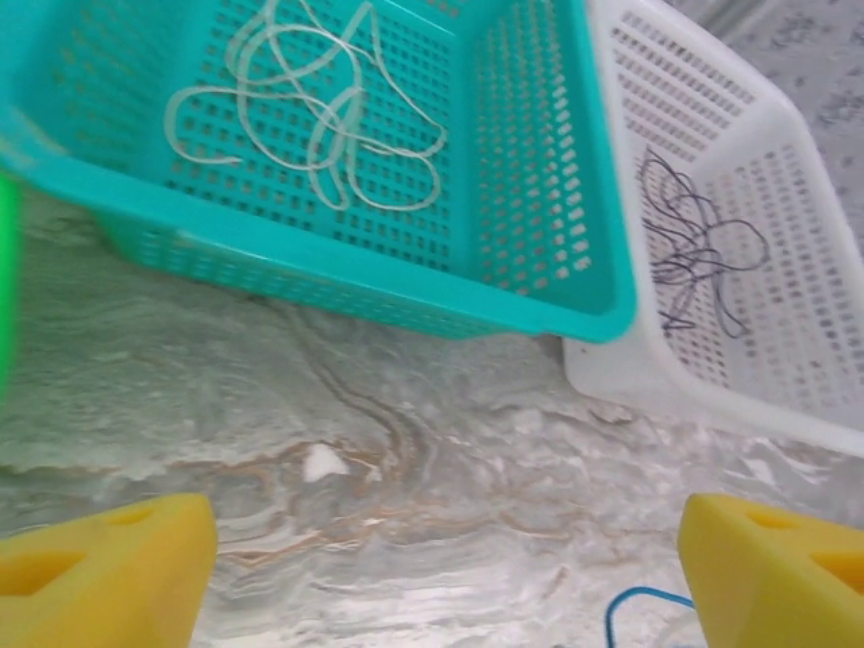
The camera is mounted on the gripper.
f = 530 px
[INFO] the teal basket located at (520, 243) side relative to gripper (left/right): Right
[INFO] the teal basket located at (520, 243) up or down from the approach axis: Down
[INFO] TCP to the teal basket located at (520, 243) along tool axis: 24 cm
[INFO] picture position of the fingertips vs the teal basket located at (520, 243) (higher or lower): Lower
